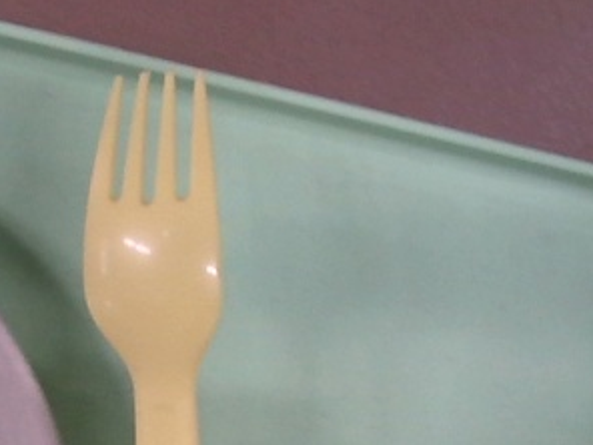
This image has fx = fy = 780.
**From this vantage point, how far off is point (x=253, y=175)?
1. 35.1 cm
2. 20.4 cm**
2.

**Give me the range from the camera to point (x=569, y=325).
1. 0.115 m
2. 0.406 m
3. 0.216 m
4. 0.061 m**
3.

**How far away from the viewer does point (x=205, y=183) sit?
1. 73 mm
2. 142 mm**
2.

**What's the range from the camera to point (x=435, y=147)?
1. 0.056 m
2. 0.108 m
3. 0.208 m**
3.

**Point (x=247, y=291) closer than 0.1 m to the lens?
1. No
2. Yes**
1.

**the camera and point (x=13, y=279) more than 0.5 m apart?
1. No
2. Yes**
1.

